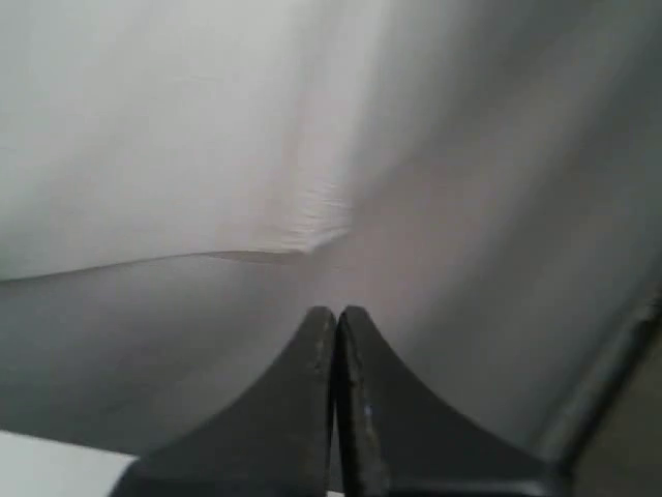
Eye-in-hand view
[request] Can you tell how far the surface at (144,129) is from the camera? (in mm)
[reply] 645 millimeters.
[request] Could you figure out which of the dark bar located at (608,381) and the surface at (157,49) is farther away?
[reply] The dark bar located at (608,381).
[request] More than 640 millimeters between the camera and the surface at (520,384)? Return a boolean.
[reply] True
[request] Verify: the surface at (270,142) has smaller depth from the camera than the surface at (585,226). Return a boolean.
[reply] True
